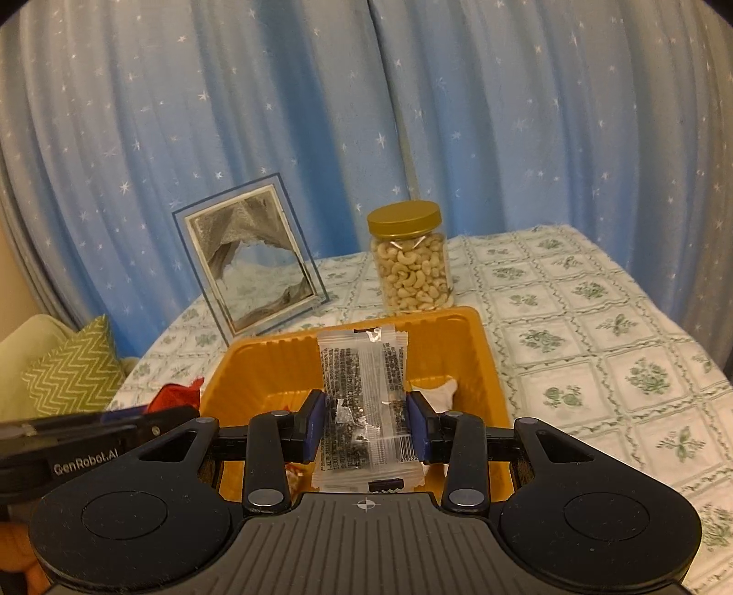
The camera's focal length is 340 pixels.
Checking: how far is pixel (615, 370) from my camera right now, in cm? Roughly 28.1cm from the viewpoint.
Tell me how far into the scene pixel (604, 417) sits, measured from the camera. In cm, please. 24.7cm.
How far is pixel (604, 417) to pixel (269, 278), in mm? It's about 461mm.
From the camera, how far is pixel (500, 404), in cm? 22.5cm, roughly.
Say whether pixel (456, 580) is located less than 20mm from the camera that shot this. No
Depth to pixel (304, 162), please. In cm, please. It's about 69.0cm away.
